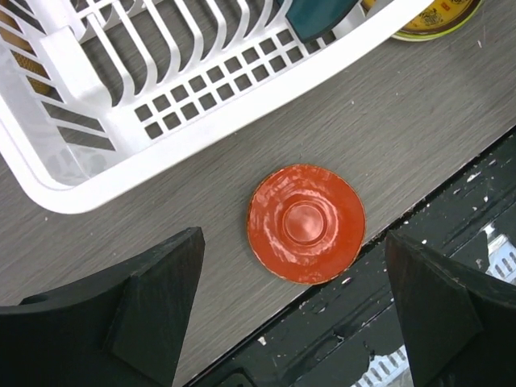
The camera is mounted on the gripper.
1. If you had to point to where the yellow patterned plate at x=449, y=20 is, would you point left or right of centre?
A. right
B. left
A
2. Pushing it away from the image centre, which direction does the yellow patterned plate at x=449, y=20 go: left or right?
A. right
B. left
A
